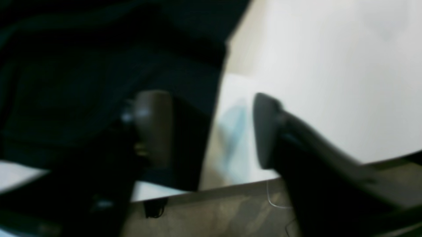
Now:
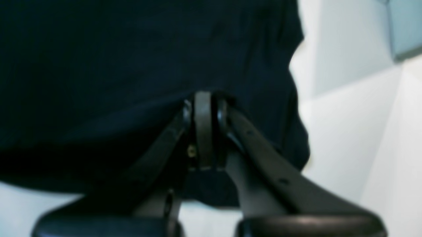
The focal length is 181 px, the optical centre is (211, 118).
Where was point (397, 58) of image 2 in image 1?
out of view
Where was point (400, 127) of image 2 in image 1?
out of view
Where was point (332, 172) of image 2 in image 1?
out of view
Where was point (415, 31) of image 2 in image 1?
out of view
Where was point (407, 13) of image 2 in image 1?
out of view
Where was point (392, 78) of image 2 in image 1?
out of view
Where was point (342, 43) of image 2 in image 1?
out of view
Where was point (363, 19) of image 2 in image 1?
out of view
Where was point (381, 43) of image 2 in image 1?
out of view
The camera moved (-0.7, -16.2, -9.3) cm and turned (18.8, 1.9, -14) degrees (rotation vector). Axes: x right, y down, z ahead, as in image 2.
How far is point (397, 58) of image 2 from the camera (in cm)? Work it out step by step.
Match in image 1: out of view, so can't triangulate
Estimated depth: about 26.8 cm
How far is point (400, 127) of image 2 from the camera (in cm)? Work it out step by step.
Match in image 1: out of view, so can't triangulate
Estimated depth: about 26.6 cm
